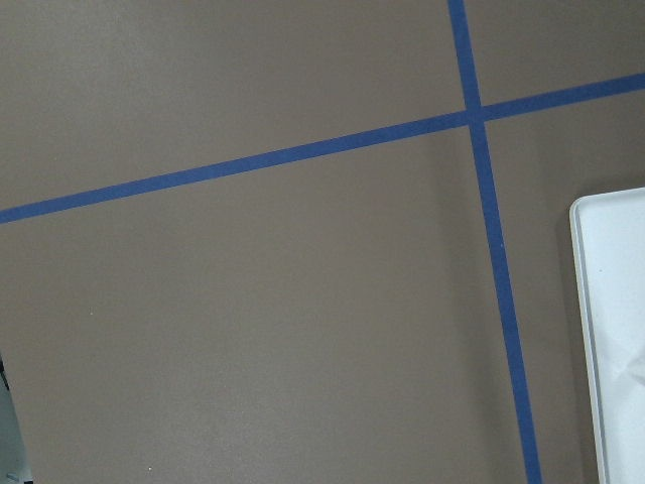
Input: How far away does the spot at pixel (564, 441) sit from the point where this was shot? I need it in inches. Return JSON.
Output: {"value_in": 12.8}
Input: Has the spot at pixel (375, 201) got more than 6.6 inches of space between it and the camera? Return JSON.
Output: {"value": true}
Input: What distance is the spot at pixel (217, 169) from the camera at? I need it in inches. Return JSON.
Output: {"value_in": 13.5}
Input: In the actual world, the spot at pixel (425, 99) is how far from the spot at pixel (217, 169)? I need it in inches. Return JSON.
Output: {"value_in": 6.1}
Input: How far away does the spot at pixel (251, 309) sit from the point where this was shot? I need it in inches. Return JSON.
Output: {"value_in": 13.7}
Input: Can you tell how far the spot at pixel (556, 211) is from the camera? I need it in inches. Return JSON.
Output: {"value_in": 12.2}
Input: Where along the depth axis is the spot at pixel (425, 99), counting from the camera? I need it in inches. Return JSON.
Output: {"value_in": 12.4}
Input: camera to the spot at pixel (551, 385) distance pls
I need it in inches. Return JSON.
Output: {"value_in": 12.7}
